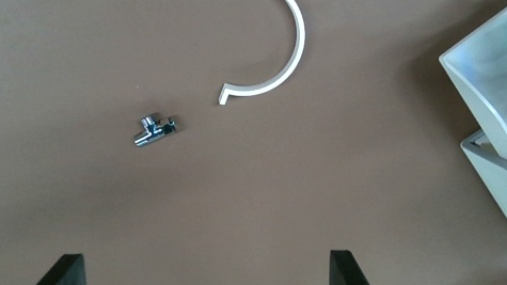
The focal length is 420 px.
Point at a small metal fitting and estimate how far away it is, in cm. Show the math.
Pixel: (155, 131)
Endpoints: (136, 135), (172, 119)
Span in pixels = sqrt((172 - 136)**2 + (135 - 119)**2) = 39 px
Physical span ~ 5.8 cm
Distance from the camera = focal length * physical span / span in pixels = 420 * 5.8 / 39 = 62.5 cm
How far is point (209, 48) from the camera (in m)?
0.57
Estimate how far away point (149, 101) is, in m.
0.58
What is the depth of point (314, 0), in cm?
56.0
